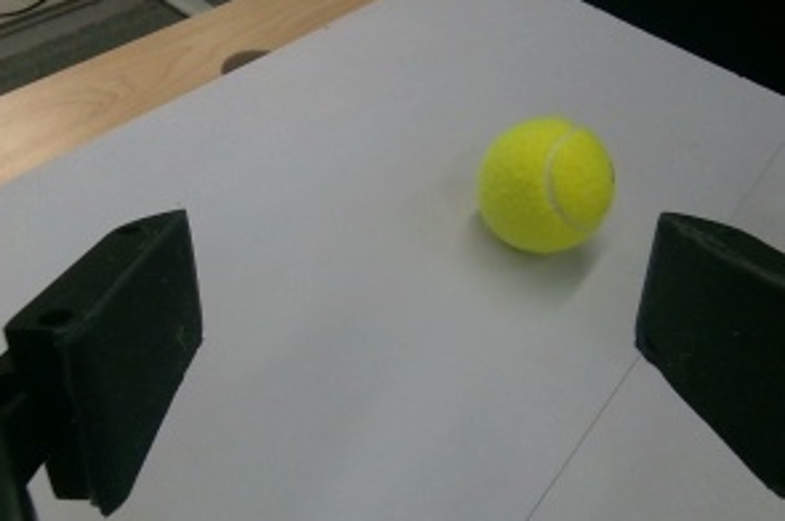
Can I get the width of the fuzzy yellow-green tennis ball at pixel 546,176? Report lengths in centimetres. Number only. 6.2
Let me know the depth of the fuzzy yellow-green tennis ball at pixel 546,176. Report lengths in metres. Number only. 0.262
